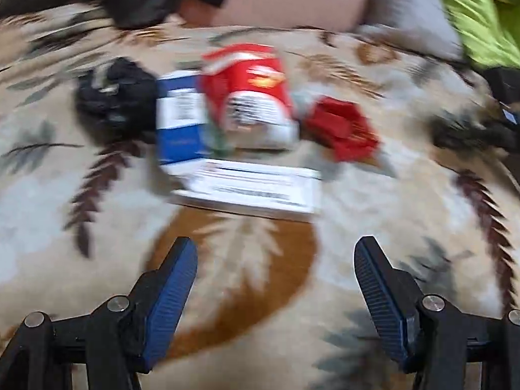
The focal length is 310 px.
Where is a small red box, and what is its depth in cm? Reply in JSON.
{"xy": [343, 129], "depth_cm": 31.7}
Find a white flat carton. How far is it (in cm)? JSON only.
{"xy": [251, 187], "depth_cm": 24.2}
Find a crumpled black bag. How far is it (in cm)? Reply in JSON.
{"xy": [118, 102], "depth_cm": 25.2}
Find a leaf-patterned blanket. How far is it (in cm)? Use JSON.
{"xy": [28, 189], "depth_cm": 20.1}
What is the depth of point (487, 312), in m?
0.190
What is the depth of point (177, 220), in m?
0.220
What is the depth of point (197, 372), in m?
0.139
